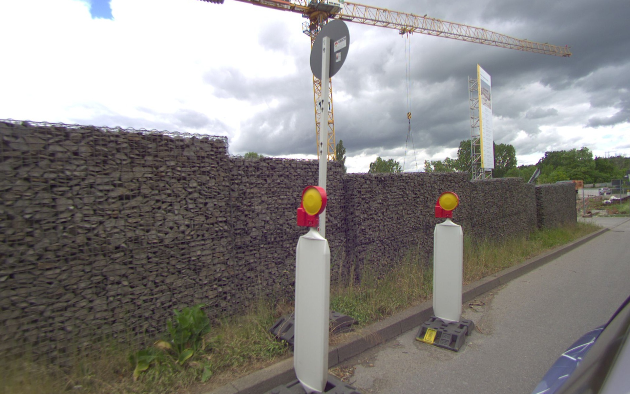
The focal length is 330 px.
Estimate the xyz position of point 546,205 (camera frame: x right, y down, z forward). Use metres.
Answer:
(8.30, 0.40, 11.49)

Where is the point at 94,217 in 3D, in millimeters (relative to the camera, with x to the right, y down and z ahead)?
(-1775, 192, 2670)

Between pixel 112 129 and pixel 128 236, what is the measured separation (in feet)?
2.95

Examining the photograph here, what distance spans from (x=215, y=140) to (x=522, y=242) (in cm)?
795

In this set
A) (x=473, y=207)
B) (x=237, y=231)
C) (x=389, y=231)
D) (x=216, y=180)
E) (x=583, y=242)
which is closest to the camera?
(x=216, y=180)

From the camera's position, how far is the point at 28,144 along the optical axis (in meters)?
2.42

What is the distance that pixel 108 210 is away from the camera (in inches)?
108

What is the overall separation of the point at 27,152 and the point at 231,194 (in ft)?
5.56

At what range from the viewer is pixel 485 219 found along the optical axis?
784 cm

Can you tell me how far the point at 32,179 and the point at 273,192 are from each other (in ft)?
7.68

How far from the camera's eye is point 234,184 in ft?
12.3

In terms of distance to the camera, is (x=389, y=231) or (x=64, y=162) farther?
(x=389, y=231)

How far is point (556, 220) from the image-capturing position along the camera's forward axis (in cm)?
1223

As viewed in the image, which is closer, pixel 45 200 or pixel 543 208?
pixel 45 200

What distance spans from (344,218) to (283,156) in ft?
4.70

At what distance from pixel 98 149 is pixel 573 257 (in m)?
9.94

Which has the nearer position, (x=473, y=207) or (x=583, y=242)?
(x=473, y=207)

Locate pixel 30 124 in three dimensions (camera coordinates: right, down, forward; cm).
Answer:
(-211, -50, 245)

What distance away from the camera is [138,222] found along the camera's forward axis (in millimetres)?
2874

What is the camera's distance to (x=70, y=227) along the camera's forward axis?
101 inches

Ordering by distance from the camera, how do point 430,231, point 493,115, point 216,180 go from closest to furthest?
1. point 216,180
2. point 430,231
3. point 493,115

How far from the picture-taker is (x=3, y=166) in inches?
91.7

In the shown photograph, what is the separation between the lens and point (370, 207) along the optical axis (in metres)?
5.00
